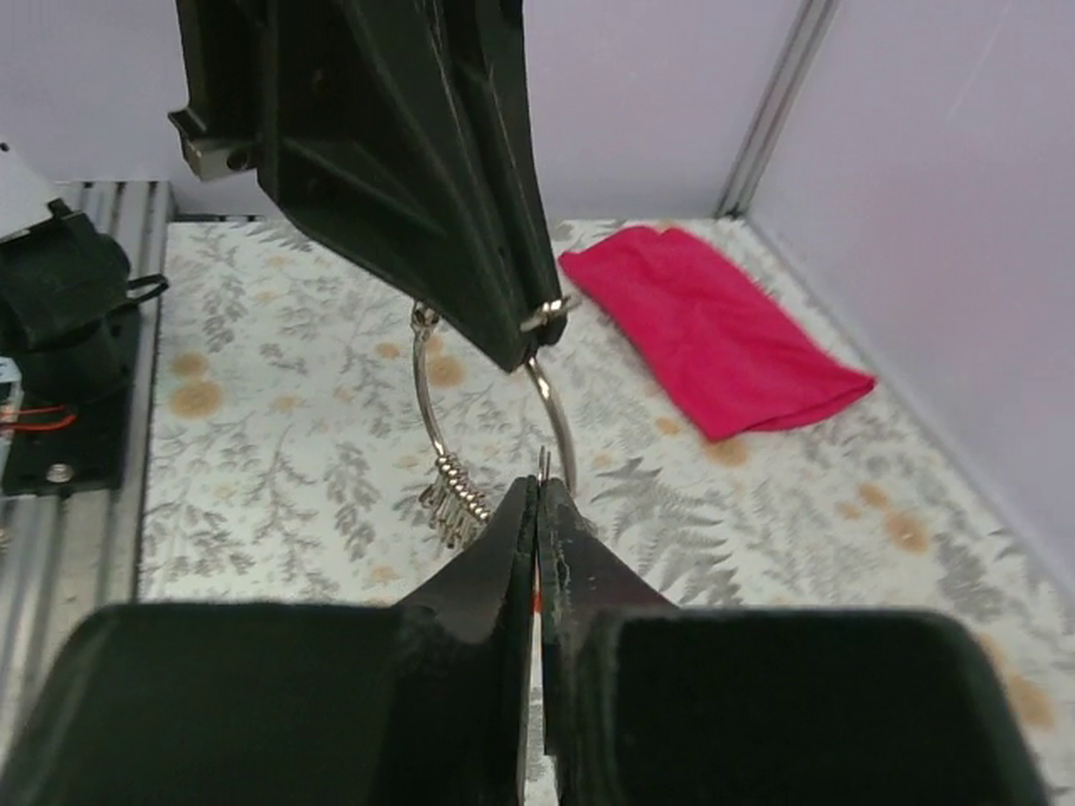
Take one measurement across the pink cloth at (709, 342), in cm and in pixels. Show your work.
Physical size ≈ 29.7 cm
Opposite edges: (593, 247), (809, 424)
Apparent size = sqrt((809 - 593)^2 + (424 - 247)^2) = 279 px
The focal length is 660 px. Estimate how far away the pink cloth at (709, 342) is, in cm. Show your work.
Distance = focal length * physical size / apparent size = 660 * 29.7 / 279 = 70.3 cm
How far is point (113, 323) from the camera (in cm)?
54.3
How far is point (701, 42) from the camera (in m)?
0.76
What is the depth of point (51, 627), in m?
0.39
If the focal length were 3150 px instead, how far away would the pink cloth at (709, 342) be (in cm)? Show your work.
Distance = focal length * physical size / apparent size = 3150 * 29.7 / 279 = 335.3 cm
